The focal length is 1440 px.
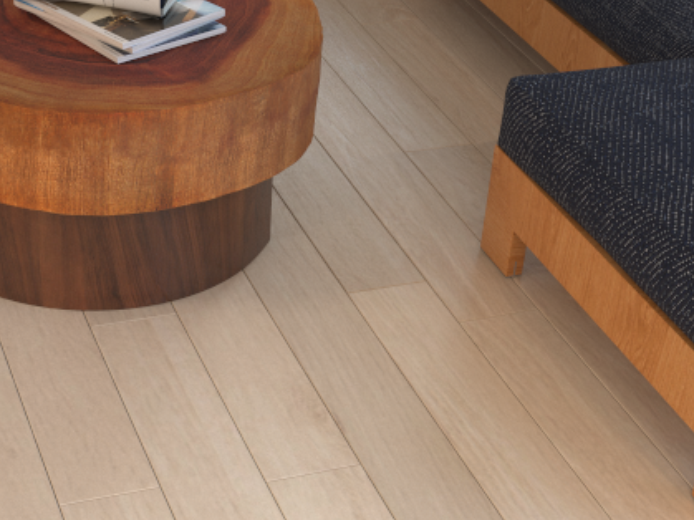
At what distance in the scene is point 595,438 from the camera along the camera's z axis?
8.62 ft

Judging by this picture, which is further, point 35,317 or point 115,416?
point 35,317

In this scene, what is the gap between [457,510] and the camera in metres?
2.42

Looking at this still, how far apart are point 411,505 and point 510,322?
63 centimetres

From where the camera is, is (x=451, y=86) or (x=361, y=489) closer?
(x=361, y=489)

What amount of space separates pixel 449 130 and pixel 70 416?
1436 mm

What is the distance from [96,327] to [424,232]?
784 millimetres

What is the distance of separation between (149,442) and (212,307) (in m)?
0.46

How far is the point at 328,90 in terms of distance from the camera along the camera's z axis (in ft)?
12.6

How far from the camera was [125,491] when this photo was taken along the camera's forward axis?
95.1 inches

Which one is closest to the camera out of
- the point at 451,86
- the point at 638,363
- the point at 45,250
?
the point at 638,363

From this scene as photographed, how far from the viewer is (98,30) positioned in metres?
2.79

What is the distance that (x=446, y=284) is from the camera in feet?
10.0

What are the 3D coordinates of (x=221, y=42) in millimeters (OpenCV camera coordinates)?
(-241, -402, 2894)

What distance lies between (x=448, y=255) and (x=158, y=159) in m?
0.75

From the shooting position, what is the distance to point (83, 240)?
9.20 ft

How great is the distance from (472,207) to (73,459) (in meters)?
1.23

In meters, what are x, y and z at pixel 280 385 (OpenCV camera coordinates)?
(-0.12, 0.23, 2.71)

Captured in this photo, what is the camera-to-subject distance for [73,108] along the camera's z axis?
262cm

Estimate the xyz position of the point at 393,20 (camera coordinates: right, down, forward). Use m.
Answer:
(0.12, -0.64, 4.24)

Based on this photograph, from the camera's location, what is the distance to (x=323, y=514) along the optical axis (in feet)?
7.86

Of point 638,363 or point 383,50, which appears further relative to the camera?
point 383,50

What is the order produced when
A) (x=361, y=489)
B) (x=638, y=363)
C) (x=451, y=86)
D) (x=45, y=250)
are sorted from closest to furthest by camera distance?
(x=361, y=489) < (x=638, y=363) < (x=45, y=250) < (x=451, y=86)
